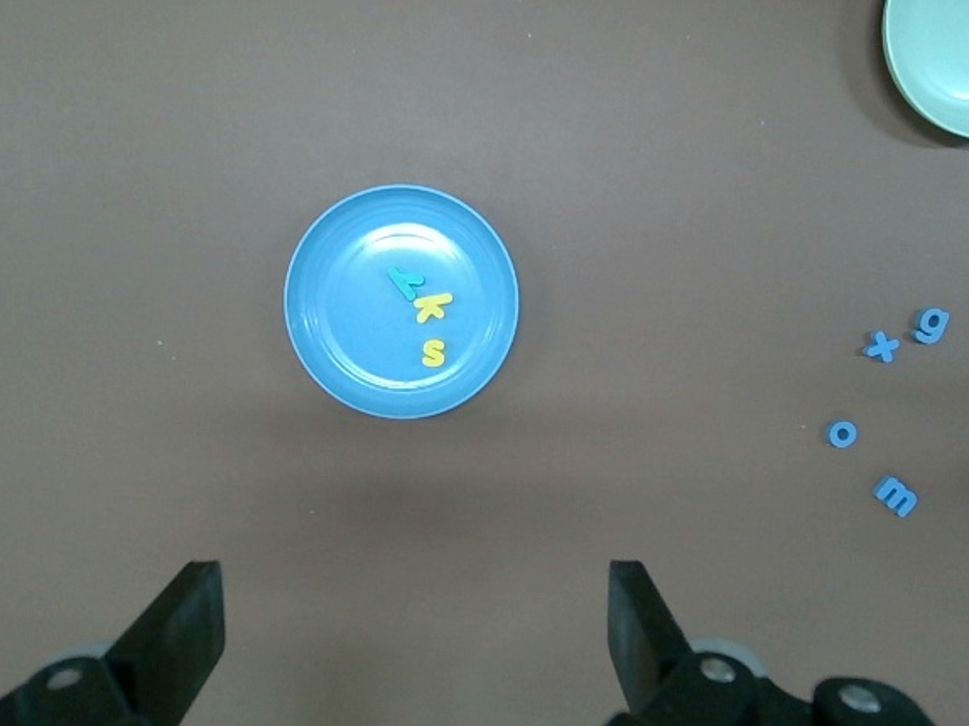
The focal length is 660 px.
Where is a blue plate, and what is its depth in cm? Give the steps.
Pixel: (399, 282)
Edge pixels: (284, 301), (517, 301)
Size in the image = 517 - 284 = 233 px
True size: about 19.6 cm
Depth = focal length * true size / size in the image = 660 * 19.6 / 233 = 55.5 cm
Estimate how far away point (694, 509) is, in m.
0.604
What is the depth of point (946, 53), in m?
0.564
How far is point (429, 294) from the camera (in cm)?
56.9
